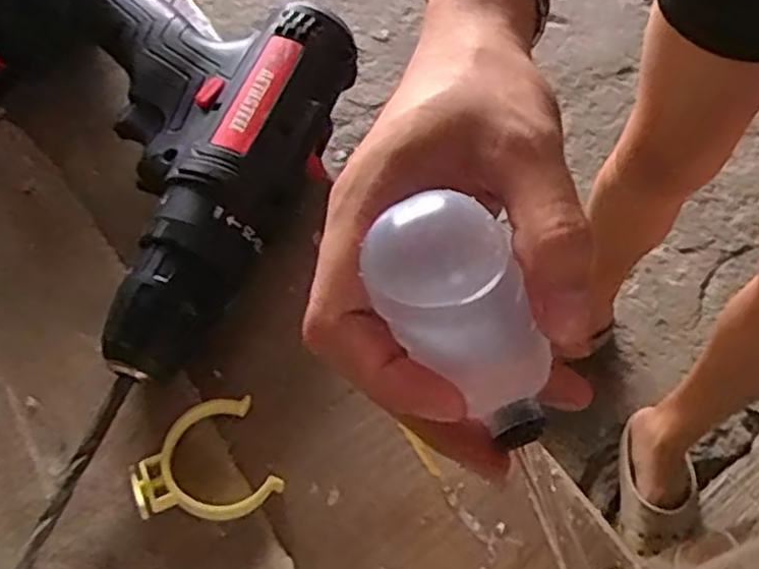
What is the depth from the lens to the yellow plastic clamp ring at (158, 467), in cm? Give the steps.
Opposite edges: (130, 481), (284, 481)
Actual size parallel to the image plane ≈ 5.8 cm
Apparent size = 284 - 130 = 154 px
Focal length ≈ 730 px
Distance = focal length · actual size / apparent size = 730 · 5.8 / 154 = 27.5 cm
